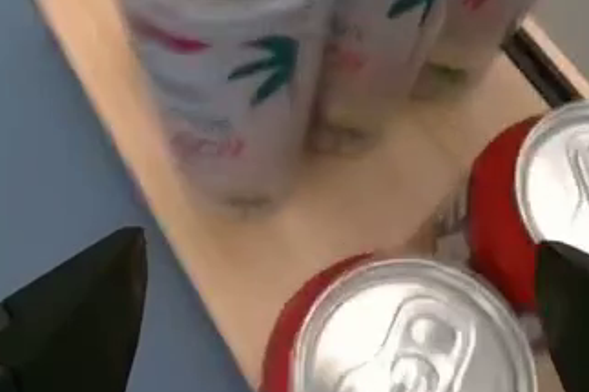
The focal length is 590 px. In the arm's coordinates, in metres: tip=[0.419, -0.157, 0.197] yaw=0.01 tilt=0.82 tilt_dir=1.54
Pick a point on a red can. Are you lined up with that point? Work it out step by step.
Red can: at (405, 372)
Where the gripper would land if lowered straight down: (334, 304)
Error right in the picture ≈ 0.017 m
Error up in the picture ≈ -0.014 m
Picture right, in the arm's axes = (cos(yaw), sin(yaw)) = (cos(0.01), sin(0.01)) = (1.000, 0.010)
Picture up, in the arm's axes = (-sin(yaw), cos(yaw)) = (-0.010, 1.000)
Move = error right · picture right + error up · picture up = 0.017 · (1.000, 0.010) + (-0.014) · (-0.010, 1.000) = (0.017, -0.014) m
New position = tip + move = (0.419, -0.157) + (0.017, -0.014) = (0.436, -0.171) m
Distance to move = √(0.017² + (-0.014)²) = 0.022 m
Lined up (within 0.02 m)? 0.022 ≥ 0.02, so no
